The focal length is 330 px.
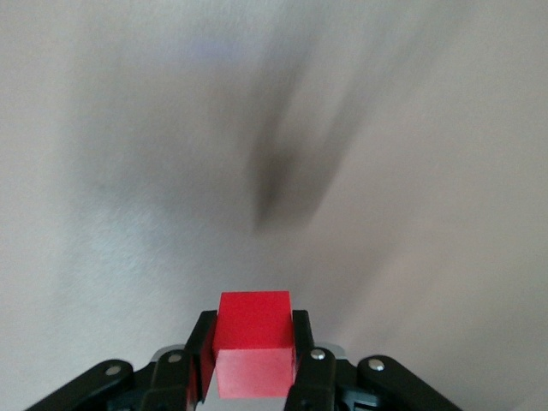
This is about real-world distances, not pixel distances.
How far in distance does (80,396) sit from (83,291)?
5.87 inches

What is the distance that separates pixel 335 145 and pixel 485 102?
0.095 meters

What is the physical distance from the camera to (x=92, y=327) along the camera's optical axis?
24.1cm

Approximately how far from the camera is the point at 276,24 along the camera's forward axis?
0.538 feet

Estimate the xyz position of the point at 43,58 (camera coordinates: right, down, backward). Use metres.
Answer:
(-0.111, -0.070, -0.156)

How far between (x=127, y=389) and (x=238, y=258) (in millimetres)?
128

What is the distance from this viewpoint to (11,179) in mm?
181

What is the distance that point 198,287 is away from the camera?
0.237 metres

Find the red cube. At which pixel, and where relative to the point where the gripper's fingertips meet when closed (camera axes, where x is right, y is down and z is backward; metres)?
(253, 342), offset (0.001, -0.002, 0.023)

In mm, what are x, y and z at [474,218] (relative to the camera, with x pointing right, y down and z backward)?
(147, 9, -243)

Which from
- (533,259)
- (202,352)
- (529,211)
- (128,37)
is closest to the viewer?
(202,352)

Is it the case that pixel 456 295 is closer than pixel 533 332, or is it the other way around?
pixel 456 295

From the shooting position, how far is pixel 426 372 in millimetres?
331

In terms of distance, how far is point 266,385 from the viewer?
149 millimetres

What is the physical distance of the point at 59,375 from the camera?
260 millimetres

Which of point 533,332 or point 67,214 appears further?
point 533,332

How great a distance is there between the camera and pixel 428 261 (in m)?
0.258

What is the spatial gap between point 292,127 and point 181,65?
2.63 inches
